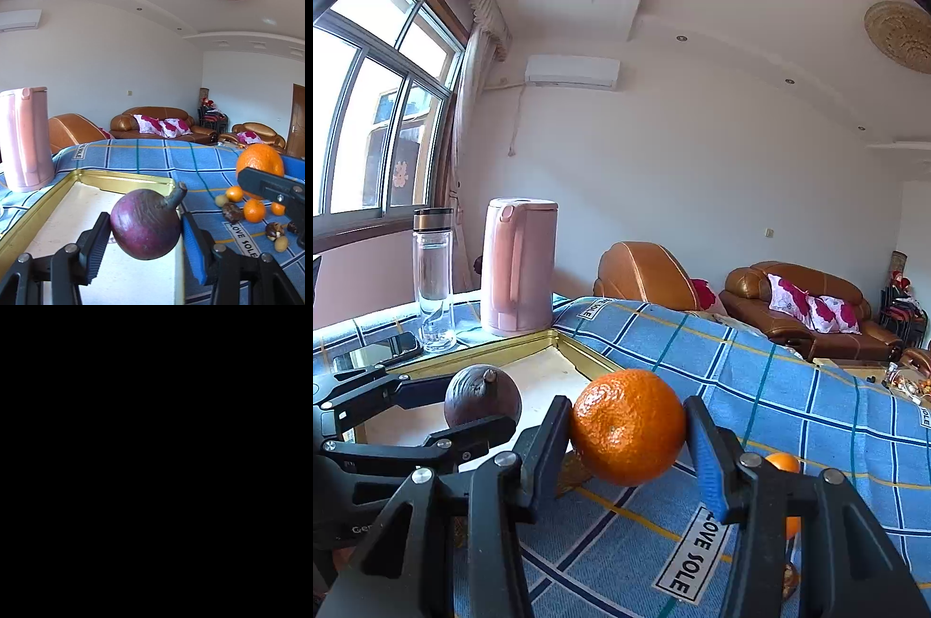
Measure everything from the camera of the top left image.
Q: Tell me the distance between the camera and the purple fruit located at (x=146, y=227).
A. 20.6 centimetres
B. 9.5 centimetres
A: B. 9.5 centimetres
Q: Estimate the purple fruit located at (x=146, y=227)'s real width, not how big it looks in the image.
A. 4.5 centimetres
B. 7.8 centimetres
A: A. 4.5 centimetres
